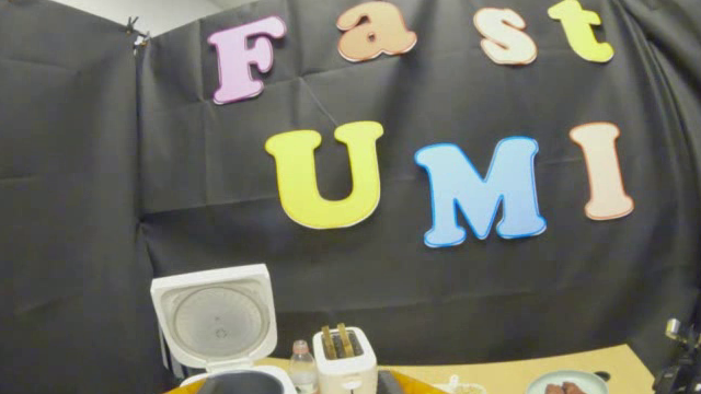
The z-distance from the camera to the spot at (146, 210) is 112.0 cm.
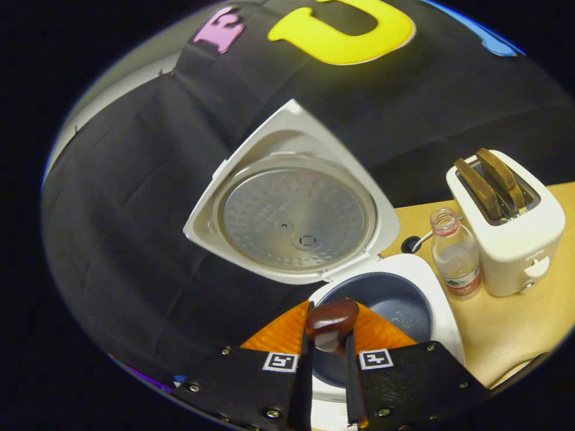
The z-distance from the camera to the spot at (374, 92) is 30.2 cm.
